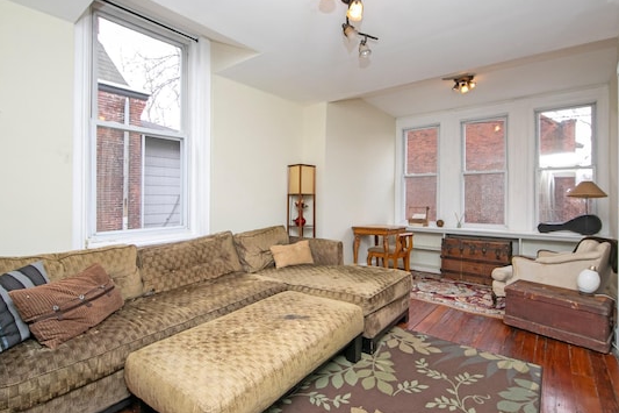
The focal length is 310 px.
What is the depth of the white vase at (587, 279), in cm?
254.1
